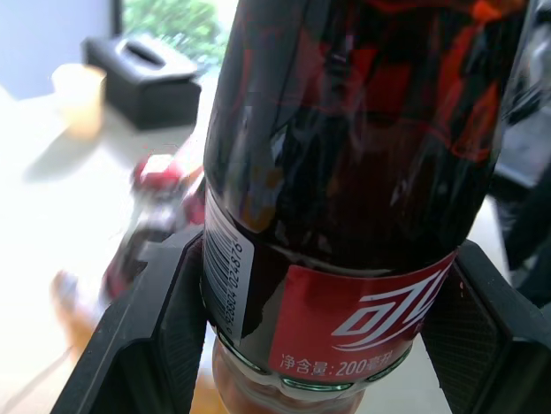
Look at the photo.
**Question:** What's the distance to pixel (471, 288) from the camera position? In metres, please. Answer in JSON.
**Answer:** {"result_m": 0.066}

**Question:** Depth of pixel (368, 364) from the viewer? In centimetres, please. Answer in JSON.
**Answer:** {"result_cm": 6.7}

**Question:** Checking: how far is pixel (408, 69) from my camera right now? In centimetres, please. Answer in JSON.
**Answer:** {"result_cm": 5.1}

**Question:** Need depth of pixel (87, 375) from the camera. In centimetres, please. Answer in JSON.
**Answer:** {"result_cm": 5.5}

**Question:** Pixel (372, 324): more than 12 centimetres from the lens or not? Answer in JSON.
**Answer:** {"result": false}

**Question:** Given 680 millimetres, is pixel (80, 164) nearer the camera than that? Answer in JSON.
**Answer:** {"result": true}

